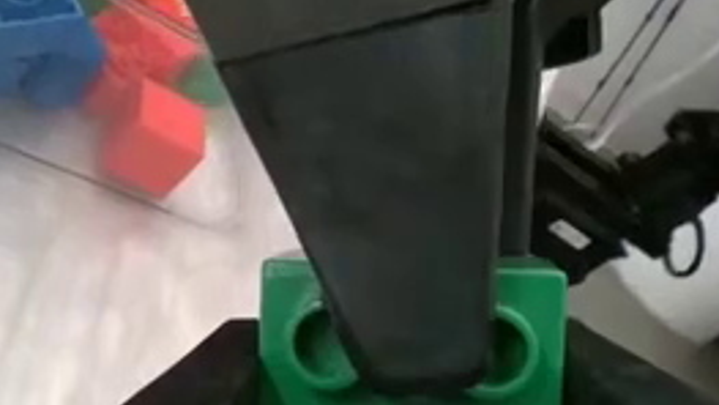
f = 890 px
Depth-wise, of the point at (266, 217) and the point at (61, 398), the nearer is the point at (61, 398).
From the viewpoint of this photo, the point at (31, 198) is 31.1 cm away.
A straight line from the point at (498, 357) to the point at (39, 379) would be 21.1 cm long.
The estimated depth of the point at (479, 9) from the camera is 7.9 cm.
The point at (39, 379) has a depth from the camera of 26.9 cm.
